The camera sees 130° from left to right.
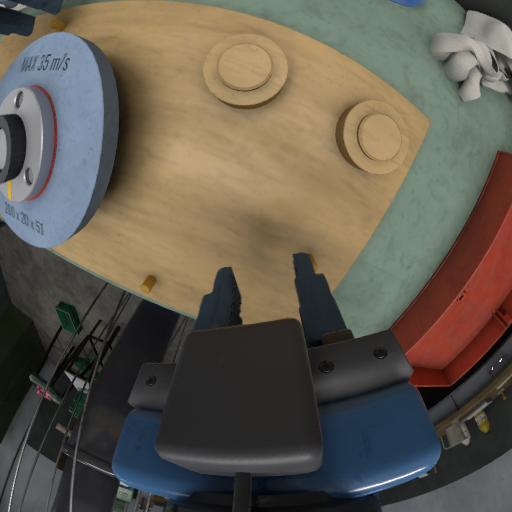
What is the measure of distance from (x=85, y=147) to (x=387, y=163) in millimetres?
240

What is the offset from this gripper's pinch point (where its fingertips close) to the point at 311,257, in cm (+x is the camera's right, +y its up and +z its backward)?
(5.0, 1.3, -6.8)

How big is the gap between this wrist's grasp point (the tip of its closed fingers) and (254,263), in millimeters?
84

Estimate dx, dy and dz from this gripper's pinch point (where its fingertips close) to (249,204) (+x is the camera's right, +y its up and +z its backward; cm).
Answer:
(-1.3, 6.3, -5.3)

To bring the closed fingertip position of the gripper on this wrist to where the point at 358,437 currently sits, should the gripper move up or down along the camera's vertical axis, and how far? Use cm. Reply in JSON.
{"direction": "down", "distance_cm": 2.9}

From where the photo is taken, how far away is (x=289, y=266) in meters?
0.242

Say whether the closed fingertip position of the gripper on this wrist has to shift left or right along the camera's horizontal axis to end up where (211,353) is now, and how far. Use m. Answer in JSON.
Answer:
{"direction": "left", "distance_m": 0.017}

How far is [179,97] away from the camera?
6.37 inches

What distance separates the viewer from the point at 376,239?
0.779ft

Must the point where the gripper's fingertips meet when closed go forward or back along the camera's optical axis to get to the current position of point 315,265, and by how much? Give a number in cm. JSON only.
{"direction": "forward", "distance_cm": 5.8}

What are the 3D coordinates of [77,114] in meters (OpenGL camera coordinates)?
(-0.123, 0.097, -0.099)

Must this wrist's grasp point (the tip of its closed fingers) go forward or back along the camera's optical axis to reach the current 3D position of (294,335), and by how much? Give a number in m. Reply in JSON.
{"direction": "back", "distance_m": 0.109}

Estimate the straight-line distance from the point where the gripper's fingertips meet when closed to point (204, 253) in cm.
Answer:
10.2

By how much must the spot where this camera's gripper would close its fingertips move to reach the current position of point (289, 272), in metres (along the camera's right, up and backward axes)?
(0.030, -0.004, -0.088)

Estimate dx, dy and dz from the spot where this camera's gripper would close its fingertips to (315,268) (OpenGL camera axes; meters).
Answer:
(0.052, 0.002, -0.060)

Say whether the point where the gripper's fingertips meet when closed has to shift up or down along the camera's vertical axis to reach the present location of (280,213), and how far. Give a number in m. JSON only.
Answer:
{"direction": "up", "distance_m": 0.056}

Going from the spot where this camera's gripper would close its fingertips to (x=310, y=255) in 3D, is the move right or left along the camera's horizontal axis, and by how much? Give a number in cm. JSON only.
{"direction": "right", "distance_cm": 5.0}

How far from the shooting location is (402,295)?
0.277 m

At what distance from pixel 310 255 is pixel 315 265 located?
1.7 cm
